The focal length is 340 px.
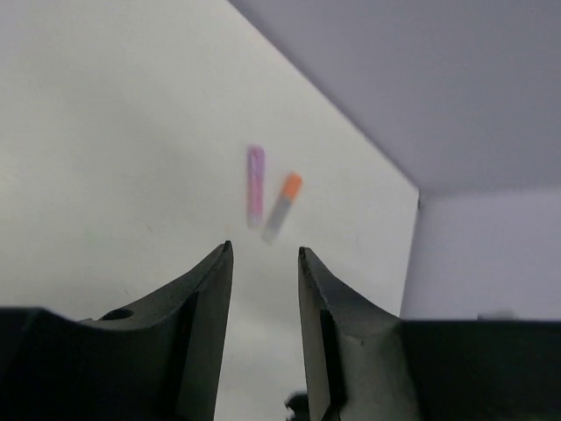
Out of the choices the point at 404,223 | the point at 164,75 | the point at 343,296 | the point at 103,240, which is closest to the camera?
the point at 343,296

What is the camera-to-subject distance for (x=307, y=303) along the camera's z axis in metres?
0.108

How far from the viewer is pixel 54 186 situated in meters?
0.339

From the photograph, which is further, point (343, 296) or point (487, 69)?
point (487, 69)

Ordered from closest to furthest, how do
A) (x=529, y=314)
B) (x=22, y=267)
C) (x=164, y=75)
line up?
(x=22, y=267) < (x=164, y=75) < (x=529, y=314)

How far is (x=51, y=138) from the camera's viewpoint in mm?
338

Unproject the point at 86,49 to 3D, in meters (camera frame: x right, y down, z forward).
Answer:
(-0.206, -0.174, 0.362)

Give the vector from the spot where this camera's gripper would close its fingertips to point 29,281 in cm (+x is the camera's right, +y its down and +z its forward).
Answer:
(-23.2, 4.7, 17.4)

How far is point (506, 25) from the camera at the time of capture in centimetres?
42.7

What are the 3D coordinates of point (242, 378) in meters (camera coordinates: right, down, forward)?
(-0.052, 0.234, 0.482)

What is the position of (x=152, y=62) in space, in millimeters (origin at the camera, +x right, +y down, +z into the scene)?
(-153, -180, 409)

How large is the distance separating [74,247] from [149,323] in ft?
1.112

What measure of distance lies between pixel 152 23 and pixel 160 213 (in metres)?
0.231

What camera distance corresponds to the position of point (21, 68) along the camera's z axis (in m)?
0.324

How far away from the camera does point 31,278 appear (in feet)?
1.065

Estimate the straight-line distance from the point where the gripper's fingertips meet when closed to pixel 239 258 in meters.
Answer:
0.344

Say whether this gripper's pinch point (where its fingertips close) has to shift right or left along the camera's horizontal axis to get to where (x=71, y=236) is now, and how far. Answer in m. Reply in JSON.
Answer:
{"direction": "left", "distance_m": 0.206}

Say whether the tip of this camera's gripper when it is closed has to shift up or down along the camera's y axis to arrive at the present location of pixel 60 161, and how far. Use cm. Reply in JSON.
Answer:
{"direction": "up", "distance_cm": 6.9}

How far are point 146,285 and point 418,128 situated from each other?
561 mm

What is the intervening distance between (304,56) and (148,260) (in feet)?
1.328

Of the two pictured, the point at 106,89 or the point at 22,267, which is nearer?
the point at 22,267

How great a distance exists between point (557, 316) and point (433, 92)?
0.471m

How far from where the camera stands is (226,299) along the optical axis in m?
0.133

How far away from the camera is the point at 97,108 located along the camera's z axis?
36.7 cm

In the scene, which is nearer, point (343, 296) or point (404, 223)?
point (343, 296)

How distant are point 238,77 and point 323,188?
0.236 meters

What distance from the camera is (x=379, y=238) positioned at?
28.71 inches
